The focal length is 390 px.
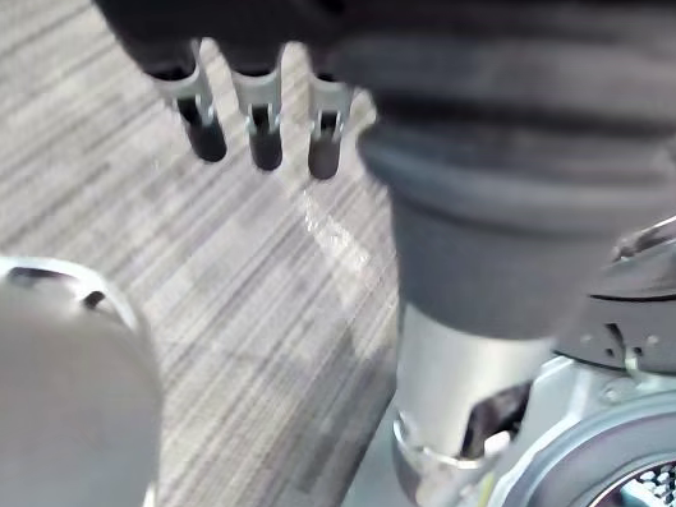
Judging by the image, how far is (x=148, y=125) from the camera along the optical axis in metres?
0.58

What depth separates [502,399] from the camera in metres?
0.08

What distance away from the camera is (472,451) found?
0.419ft

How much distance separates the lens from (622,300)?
12.54 inches

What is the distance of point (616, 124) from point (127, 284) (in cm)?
56.5

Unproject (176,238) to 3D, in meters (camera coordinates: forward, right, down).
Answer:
(0.558, -0.237, -0.022)

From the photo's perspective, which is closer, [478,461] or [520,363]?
[520,363]

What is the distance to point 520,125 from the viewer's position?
4.8 cm

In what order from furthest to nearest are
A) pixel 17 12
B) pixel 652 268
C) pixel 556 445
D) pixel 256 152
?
pixel 17 12
pixel 556 445
pixel 652 268
pixel 256 152

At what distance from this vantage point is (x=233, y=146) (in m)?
0.63

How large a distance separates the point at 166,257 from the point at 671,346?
0.56 m

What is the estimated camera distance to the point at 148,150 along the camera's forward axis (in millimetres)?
568

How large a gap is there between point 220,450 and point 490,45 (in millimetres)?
588

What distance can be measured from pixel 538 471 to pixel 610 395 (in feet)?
0.32

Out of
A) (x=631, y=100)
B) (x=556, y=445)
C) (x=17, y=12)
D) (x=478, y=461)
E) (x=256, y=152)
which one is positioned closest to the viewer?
(x=631, y=100)

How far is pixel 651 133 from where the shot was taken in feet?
0.21

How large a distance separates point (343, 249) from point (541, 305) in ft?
2.04

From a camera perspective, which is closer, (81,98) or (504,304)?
(504,304)

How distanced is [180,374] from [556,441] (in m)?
0.45

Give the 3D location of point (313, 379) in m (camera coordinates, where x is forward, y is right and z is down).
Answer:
(0.606, -0.039, 0.198)

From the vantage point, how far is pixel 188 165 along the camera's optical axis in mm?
590

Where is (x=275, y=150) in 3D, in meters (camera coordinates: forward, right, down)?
(0.182, -0.030, -0.049)

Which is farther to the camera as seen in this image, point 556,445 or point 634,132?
point 556,445
